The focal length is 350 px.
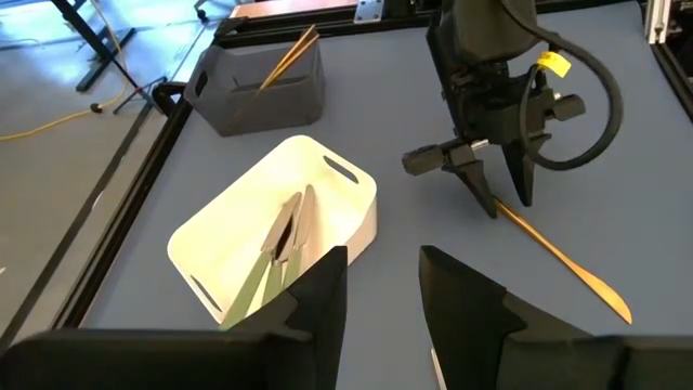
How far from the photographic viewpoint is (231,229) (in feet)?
1.336

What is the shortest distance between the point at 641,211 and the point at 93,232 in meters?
2.024

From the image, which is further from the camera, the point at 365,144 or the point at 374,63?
the point at 374,63

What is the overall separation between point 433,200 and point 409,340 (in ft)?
0.534

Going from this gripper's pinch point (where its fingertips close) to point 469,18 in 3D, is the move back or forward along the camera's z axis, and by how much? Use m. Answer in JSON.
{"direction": "forward", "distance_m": 0.149}

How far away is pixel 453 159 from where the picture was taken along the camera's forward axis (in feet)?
1.114

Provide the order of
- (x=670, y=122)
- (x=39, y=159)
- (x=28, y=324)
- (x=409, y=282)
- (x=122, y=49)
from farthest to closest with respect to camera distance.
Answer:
(x=122, y=49), (x=39, y=159), (x=28, y=324), (x=670, y=122), (x=409, y=282)

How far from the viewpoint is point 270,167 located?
40.6 centimetres

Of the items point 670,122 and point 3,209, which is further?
point 3,209

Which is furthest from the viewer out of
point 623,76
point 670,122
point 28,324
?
point 28,324

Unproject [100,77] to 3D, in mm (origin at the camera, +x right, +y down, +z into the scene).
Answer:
(-1816, -884, 2522)

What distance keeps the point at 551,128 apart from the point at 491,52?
0.236 meters

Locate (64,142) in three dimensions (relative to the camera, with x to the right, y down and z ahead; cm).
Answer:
(-176.7, -35.0, 214.7)

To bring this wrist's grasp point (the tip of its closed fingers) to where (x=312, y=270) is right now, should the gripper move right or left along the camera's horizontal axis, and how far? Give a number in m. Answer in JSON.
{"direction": "left", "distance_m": 0.019}

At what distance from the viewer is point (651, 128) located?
1.371 ft

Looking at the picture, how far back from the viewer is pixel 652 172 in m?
0.386

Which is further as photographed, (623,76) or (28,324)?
(28,324)

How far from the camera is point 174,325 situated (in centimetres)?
39.1

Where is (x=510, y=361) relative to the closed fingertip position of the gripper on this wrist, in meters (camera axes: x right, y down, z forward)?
(0.016, 0.008, -0.052)

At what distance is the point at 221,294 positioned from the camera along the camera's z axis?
1.285 feet

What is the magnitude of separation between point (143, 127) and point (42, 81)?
1.324 metres

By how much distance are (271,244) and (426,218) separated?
177 millimetres

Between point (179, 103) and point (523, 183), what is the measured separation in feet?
1.835

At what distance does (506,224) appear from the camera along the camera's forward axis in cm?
38.4

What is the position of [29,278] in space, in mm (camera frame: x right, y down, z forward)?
(-1460, 364, 1583)

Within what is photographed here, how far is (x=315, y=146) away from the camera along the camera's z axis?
399 millimetres

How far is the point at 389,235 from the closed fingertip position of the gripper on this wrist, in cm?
29.8
